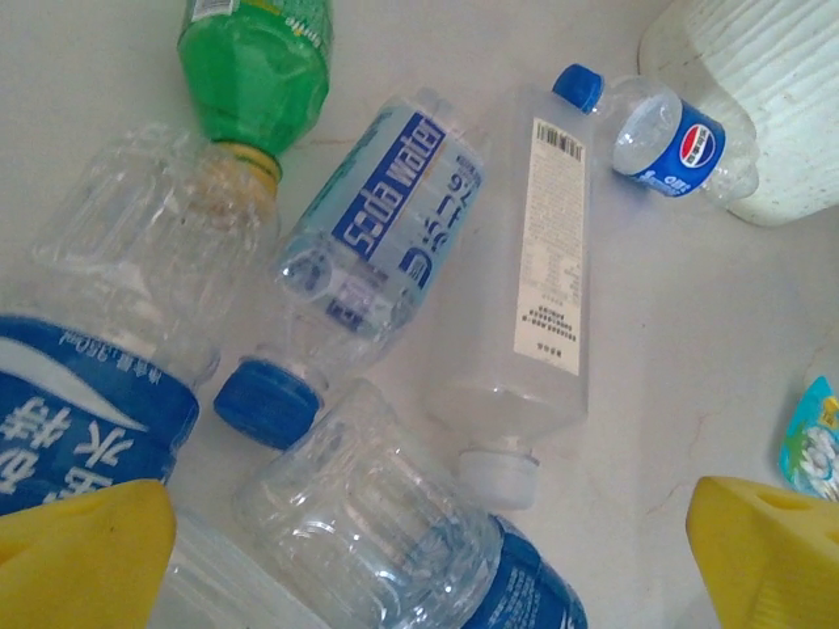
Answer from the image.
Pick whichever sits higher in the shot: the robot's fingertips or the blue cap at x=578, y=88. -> In the shot, the blue cap at x=578, y=88 appears higher than the robot's fingertips.
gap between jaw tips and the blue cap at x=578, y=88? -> From the end effector fingertips to the blue cap at x=578, y=88 it is 29.3 cm.
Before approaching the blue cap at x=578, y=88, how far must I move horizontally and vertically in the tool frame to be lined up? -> The in-plane displacement from the gripper axis to the blue cap at x=578, y=88 amounts to 9.3 cm right and 6.1 cm up.
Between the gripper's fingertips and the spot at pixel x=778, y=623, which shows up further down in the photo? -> In the photo, the spot at pixel x=778, y=623 appears further down.
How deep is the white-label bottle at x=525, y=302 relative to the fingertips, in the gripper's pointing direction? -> Along the gripper's pointing direction, the white-label bottle at x=525, y=302 lies ahead of the fingertips by 12.1 cm.
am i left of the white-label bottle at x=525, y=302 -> yes
